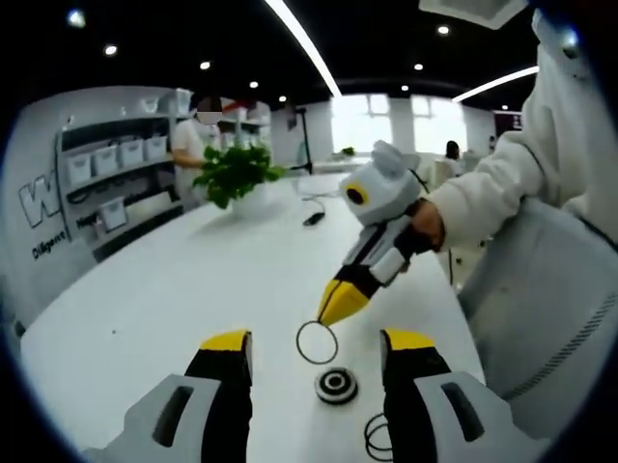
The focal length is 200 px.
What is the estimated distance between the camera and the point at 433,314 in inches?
9.68

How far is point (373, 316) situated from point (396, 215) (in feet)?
0.49

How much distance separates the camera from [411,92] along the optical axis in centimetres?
378.2

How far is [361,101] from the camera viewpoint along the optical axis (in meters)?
4.21

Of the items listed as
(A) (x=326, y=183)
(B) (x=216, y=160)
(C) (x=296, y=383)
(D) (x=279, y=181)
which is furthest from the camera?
(D) (x=279, y=181)

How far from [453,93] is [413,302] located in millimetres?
5902

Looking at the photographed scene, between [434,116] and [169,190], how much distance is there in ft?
18.83

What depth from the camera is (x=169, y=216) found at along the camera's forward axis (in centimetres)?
209.5

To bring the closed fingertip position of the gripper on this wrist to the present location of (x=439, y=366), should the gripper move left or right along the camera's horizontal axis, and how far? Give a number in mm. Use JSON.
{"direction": "right", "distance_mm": 49}

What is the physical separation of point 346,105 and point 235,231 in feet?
16.54

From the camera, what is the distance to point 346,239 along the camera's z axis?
0.51m

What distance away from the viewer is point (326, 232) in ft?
1.85

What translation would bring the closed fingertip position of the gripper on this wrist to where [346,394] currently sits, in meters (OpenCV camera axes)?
(0.028, 0.093, 0.037)

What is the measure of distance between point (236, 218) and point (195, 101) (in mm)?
3155

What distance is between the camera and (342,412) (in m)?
0.15

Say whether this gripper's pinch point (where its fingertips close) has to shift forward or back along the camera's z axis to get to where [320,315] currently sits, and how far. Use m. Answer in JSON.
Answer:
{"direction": "forward", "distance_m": 0.076}

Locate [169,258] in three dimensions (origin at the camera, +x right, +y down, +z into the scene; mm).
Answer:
(-437, 64, 511)

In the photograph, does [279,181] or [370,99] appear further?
[370,99]

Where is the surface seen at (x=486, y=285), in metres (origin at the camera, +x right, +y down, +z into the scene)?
(0.263, 0.075, 0.224)

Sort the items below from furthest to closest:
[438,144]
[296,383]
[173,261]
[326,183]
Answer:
[438,144] > [326,183] > [173,261] > [296,383]

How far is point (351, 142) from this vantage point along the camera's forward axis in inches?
180.92

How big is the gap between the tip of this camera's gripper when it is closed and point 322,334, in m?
0.15

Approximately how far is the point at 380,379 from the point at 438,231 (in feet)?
0.59

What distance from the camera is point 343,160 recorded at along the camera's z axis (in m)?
3.88

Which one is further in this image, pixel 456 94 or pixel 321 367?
pixel 456 94

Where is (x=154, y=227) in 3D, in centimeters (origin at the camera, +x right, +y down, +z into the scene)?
(-190.5, -11.7, 191.5)

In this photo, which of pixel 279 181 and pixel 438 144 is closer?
pixel 279 181
